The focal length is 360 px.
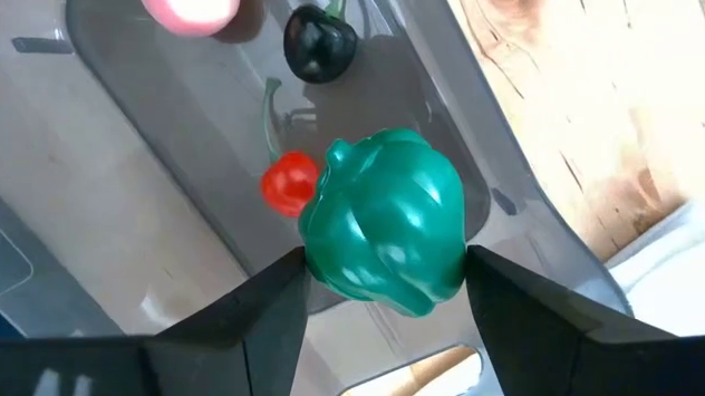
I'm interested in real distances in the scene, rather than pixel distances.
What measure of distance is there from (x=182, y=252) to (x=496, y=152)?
0.505 ft

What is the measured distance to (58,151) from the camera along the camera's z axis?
0.556ft

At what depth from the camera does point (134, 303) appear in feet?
0.64

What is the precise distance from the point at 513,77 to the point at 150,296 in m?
0.20

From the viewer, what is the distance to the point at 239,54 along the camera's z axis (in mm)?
144

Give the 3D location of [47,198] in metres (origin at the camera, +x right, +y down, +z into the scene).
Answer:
(-0.151, 0.000, 0.179)

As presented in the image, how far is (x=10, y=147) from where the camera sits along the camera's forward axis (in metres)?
0.17

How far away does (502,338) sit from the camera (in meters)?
0.08

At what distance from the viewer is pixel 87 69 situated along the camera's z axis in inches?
6.05

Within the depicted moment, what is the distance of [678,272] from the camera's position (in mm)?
154

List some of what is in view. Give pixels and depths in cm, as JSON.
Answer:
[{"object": "dark fruit", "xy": [319, 45], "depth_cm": 12.4}, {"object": "red cherry", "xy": [287, 181], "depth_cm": 14.7}, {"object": "green toy pepper", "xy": [384, 215], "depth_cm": 8.7}]

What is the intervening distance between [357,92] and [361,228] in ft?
0.25

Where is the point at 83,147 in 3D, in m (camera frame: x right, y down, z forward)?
(-0.124, -0.023, 0.167)

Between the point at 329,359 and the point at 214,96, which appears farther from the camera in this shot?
the point at 329,359

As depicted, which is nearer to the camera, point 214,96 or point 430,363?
point 214,96

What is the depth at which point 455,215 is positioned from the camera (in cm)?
9.5

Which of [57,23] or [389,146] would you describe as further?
[57,23]

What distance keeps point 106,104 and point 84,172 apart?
3.8cm
